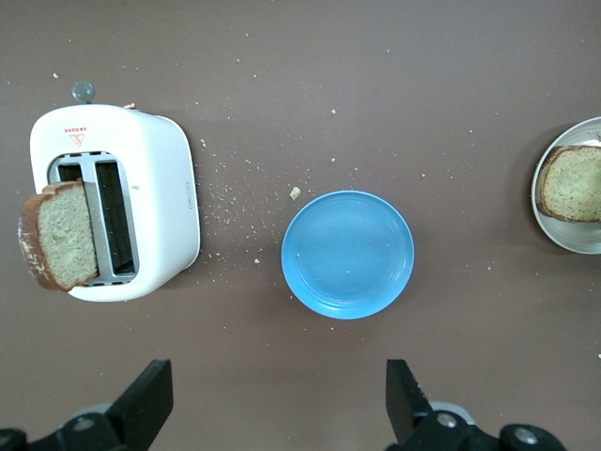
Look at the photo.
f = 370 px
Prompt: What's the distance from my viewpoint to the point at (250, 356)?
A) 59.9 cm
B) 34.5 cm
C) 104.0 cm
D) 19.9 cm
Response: A

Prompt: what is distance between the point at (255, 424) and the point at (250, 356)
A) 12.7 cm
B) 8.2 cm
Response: A

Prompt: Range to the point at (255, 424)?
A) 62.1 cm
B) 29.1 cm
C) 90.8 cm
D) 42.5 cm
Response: A

